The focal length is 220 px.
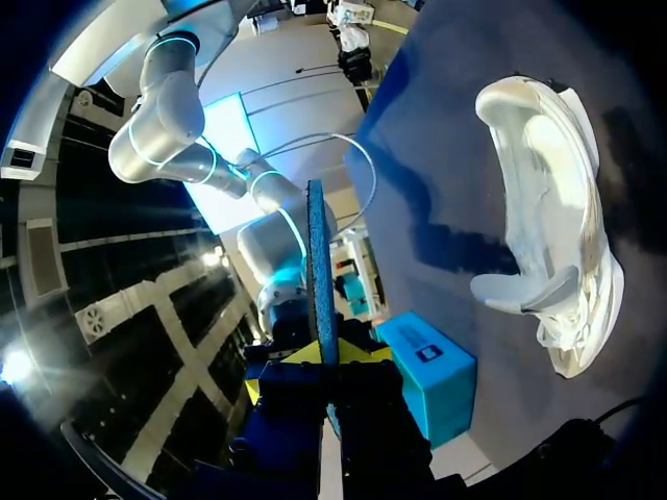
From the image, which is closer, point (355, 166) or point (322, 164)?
point (355, 166)

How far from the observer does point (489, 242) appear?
275 mm

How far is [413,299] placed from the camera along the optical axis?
26.54 inches

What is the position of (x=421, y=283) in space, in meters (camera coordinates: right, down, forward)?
(0.252, 0.081, 0.582)

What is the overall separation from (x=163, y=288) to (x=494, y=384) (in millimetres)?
4789

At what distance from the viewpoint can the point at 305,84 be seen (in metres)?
1.777

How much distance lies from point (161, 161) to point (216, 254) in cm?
584.7

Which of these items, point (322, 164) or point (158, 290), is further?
point (158, 290)

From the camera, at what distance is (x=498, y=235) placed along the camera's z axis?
0.820 feet

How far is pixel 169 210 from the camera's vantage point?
394.6 cm

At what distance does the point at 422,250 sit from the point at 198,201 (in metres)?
1.670

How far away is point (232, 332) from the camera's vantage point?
524.8 centimetres

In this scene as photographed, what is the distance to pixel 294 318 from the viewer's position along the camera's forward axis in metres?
0.237

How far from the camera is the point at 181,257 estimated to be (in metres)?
4.109

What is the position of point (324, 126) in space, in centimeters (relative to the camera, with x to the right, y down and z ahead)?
(-7.1, -127.1, 191.4)

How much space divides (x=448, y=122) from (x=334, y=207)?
6.411 feet
